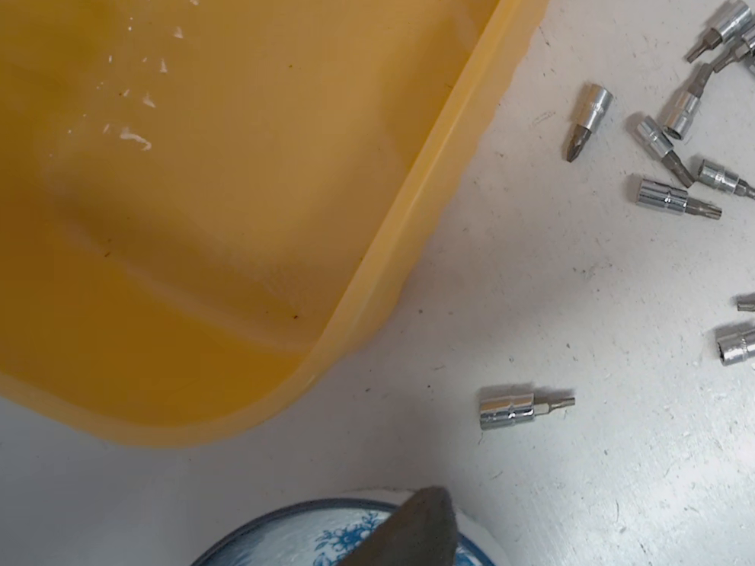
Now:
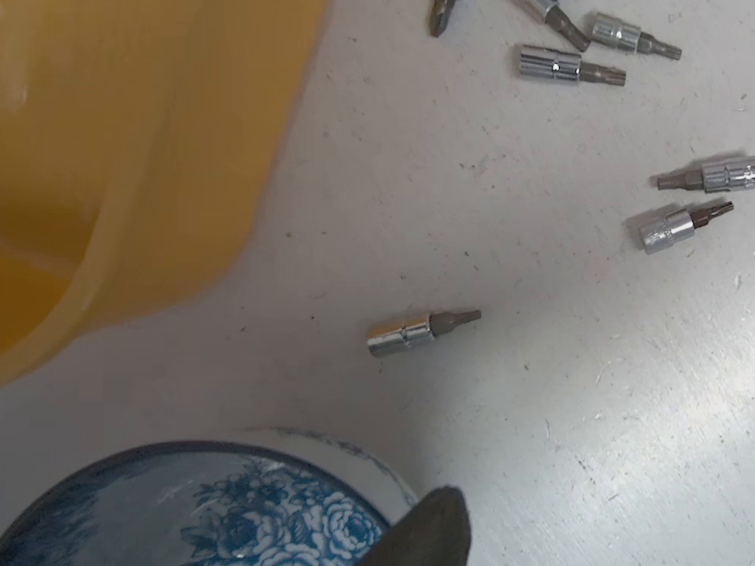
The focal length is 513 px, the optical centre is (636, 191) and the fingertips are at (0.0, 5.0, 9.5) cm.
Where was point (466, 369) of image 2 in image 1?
[554, 448]
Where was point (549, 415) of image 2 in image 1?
[620, 498]
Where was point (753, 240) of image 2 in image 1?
out of view
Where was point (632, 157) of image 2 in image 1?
[718, 279]
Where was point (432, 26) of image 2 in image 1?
[567, 152]
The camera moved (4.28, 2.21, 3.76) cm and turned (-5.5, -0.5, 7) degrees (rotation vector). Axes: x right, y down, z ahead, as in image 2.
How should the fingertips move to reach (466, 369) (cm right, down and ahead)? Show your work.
Same point in image 1: (554, 448)
Lens distortion: small
With the camera's turn undone = (554, 448) rotated by (5.5, 0.5, -7) degrees = (590, 396)
Disparity in x = 590 - 466 = 124 px
Pixels from centre = 590 - 636 = -46 px
Depth = (focal length · move right - pixels from centre · move ahead) / disparity = (513 · 4.28 - (-46) · 3.76) / 124 = (2195.64 - (-172.96)) / 124 = 2368.6 / 124 = 19.1 cm
Right of the camera ≈ -6.3 cm
Down from the camera ≈ 6.2 cm
Offset = (right, down, depth) - fingertips = (-6.3, 6.2, 19.1) - (0.0, 5.0, 9.5) = (-6.3, 1.2, 9.6) cm
Would the fingertips close on that exact spot? no
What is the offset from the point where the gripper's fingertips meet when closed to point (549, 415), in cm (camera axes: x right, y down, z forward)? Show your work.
Same point in image 1: (620, 498)
Lens distortion: small
With the camera's turn undone = (620, 498) rotated by (5.5, 0.5, -7) degrees = (658, 434)
Disparity in x = 658 - 549 = 109 px
Pixels from centre = 658 - 636 = 22 px
Depth = (focal length · move right - pixels from centre · move ahead) / disparity = (513 · 4.28 - 22 · 3.76) / 109 = (2195.64 - 82.72) / 109 = 2112.92 / 109 = 19.4 cm
Right of the camera ≈ -3.3 cm
Down from the camera ≈ 7.9 cm
Offset = (right, down, depth) - fingertips = (-3.3, 7.9, 19.4) - (0.0, 5.0, 9.5) = (-3.3, 2.9, 9.9) cm
Would the fingertips close on that exact spot? no
